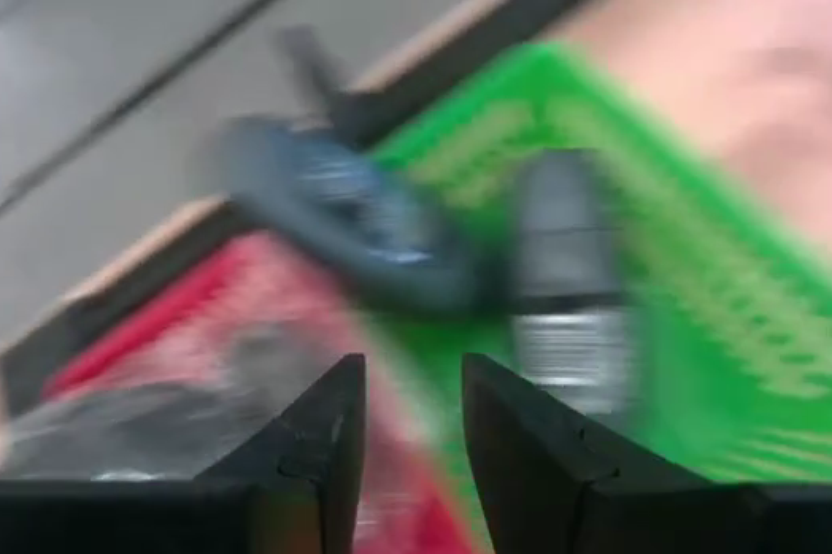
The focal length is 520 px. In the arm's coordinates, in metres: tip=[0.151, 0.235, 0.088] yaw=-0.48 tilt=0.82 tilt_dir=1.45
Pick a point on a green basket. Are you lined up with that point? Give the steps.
Green basket: pixel (759, 377)
Spot straight below the gripper: (491, 433)
Gap right in the picture ≈ 0.087 m
Gap up in the picture ≈ 0.013 m
Picture right, in the arm's axes = (cos(yaw), sin(yaw)) = (cos(-0.48), sin(-0.48)) = (0.887, -0.462)
Picture up, in the arm's axes = (-sin(yaw), cos(yaw)) = (0.462, 0.887)
Move = gap right × picture right + gap up × picture up = 0.087 × (0.887, -0.462) + 0.013 × (0.462, 0.887) = (0.083, -0.029) m
Goal = tip + move = (0.151, 0.235) + (0.083, -0.029) = (0.234, 0.206) m
Distance to move = √(0.083² + (-0.029)²) = 0.088 m
Lined up (within 0.02 m)? 0.088 ≥ 0.02, so no
